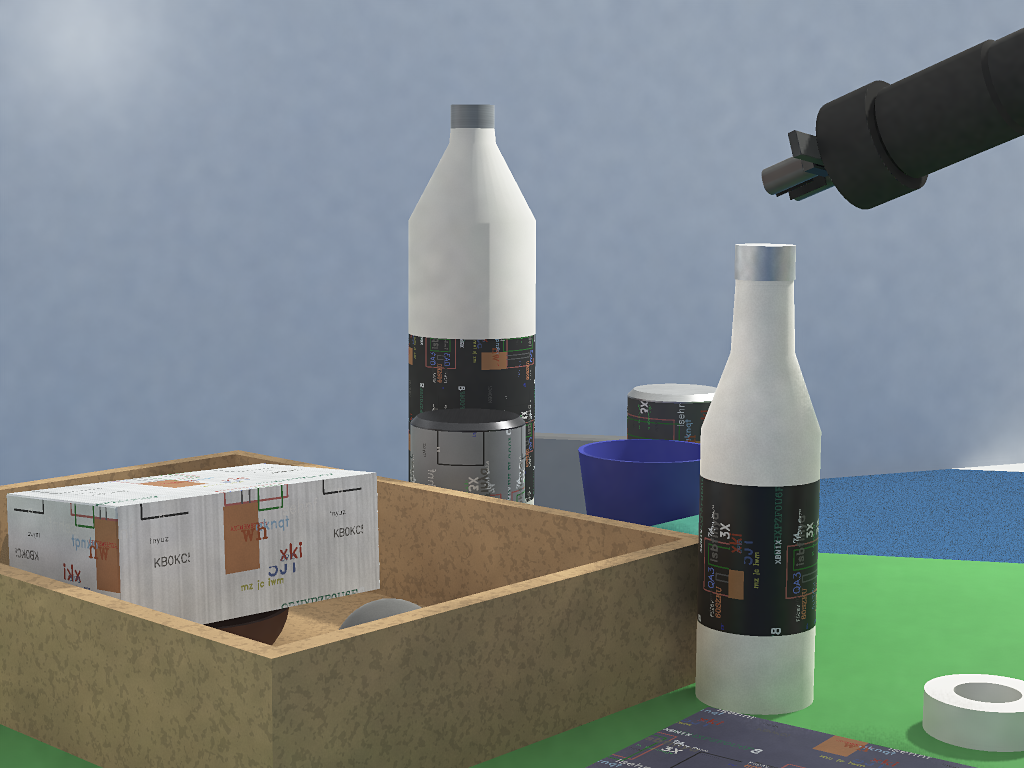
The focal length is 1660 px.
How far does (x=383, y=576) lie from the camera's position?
1.037 metres

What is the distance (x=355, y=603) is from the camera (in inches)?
40.09

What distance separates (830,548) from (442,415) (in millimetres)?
3219

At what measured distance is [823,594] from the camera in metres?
1.059

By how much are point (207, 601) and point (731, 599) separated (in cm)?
25.8

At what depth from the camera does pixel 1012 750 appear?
0.772 metres

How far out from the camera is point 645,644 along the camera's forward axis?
0.838m

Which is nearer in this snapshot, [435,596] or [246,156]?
[435,596]

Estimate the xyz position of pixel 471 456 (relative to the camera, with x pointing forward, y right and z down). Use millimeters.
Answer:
(1036, -25, 45)

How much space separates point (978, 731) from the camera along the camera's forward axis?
0.773 meters

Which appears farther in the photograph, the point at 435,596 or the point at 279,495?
the point at 435,596

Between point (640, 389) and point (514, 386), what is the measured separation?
0.280ft

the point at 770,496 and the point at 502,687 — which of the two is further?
the point at 770,496

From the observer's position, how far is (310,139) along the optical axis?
434.9 centimetres

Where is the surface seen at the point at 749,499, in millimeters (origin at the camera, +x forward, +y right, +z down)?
(810, 116, 56)

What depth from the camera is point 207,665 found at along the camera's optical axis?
68.5cm

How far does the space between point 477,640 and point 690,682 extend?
0.172m
